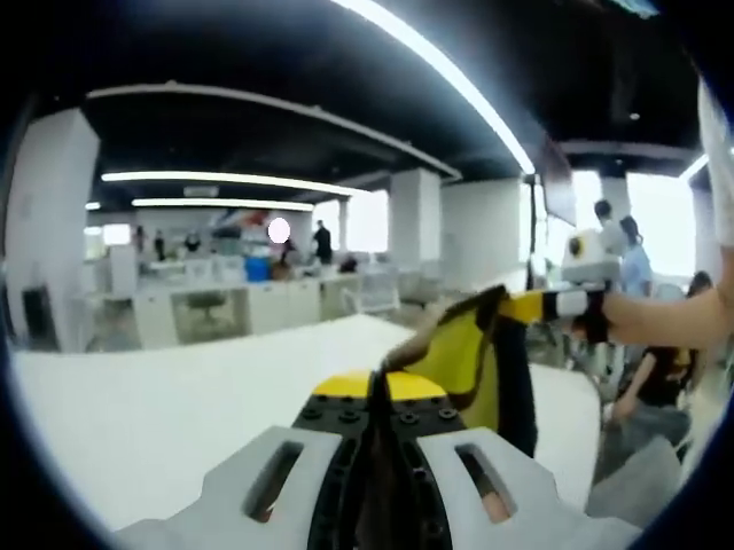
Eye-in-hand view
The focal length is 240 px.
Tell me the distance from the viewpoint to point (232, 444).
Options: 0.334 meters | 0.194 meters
0.334 meters

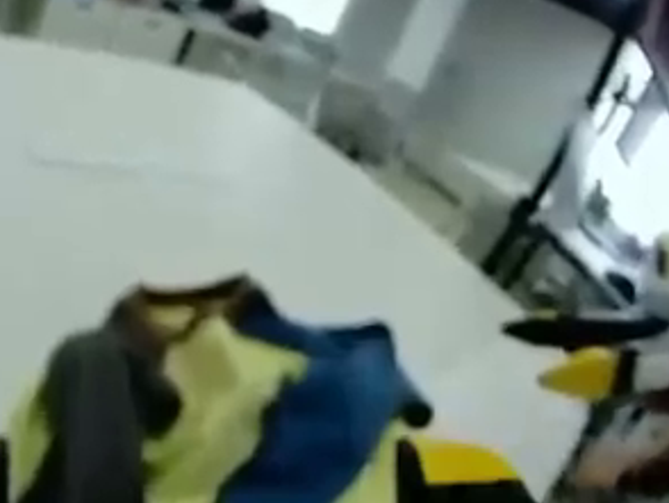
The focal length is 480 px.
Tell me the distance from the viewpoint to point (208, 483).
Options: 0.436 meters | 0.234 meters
0.234 meters

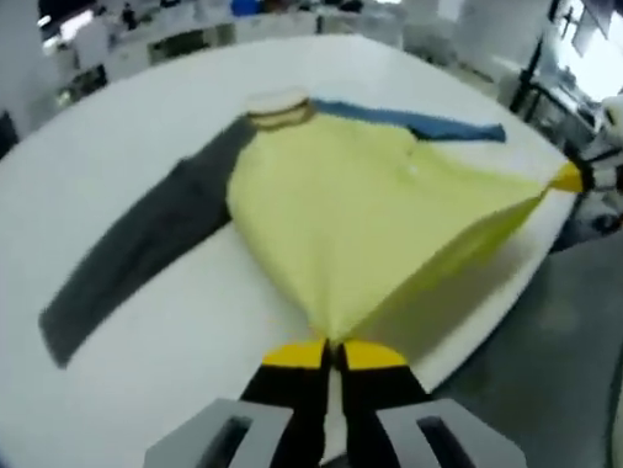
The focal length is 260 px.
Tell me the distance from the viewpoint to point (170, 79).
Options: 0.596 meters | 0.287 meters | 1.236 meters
0.596 meters

